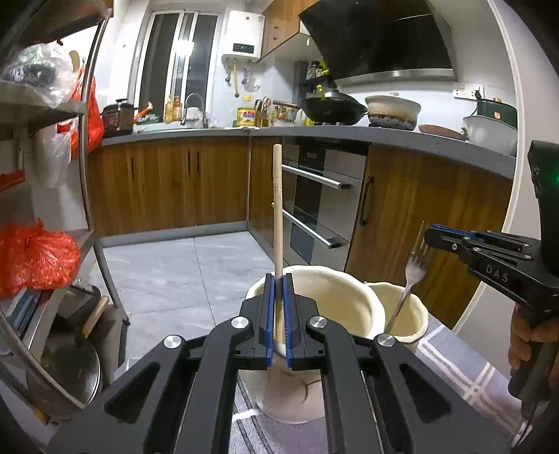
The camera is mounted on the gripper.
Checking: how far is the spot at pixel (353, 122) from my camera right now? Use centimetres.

99.8

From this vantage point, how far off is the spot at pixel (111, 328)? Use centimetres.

57.1

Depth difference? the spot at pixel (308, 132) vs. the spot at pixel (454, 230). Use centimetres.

62.5

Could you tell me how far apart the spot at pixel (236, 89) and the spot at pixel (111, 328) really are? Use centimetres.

204.6

